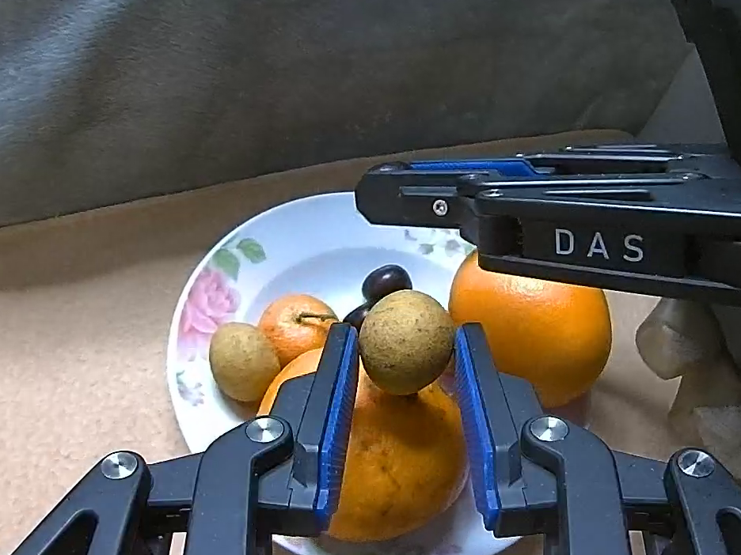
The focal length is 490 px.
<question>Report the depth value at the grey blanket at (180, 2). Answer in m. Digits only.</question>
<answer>0.164</answer>
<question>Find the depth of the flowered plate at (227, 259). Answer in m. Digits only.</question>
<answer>0.203</answer>
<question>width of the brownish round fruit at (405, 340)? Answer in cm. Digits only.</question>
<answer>2.5</answer>
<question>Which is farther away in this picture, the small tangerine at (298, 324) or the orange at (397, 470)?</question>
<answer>small tangerine</answer>
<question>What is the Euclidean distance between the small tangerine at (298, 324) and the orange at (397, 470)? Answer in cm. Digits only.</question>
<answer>7.9</answer>
